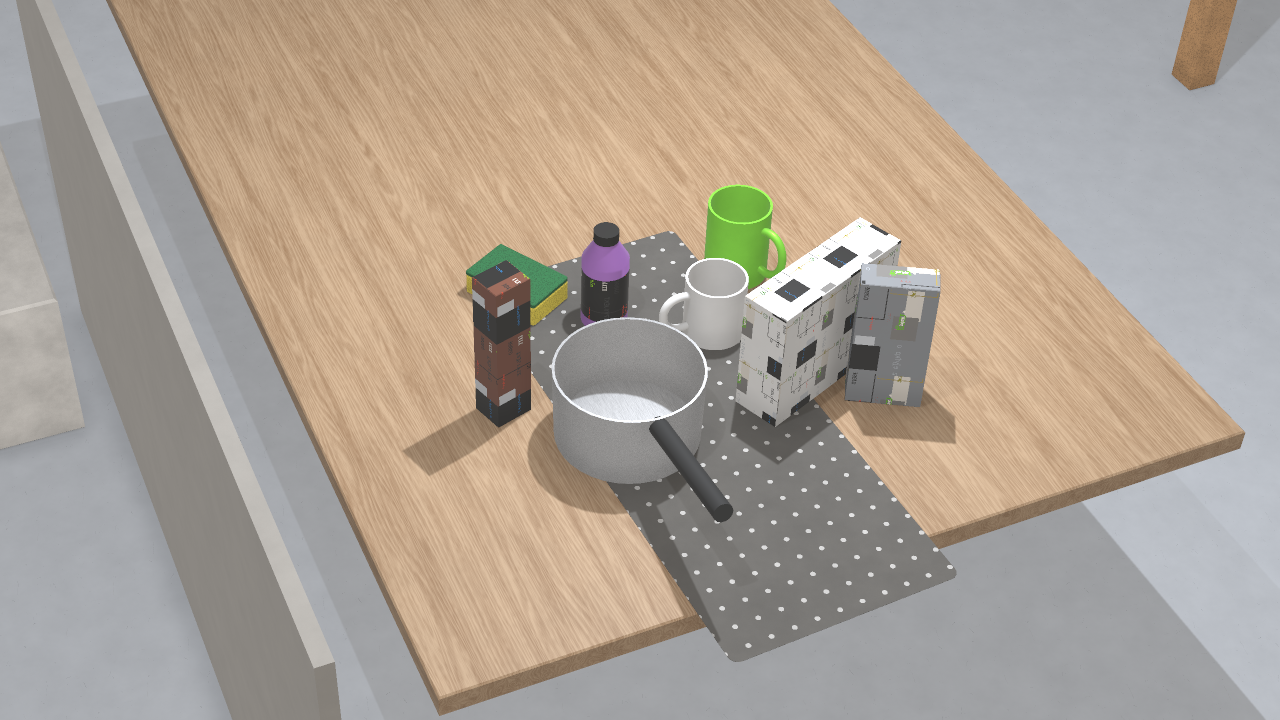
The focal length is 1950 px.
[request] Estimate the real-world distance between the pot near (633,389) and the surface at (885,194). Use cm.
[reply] Approx. 51 centimetres.
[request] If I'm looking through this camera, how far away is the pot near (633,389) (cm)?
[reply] Approx. 223 centimetres.
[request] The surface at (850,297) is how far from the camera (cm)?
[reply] Approx. 217 centimetres.
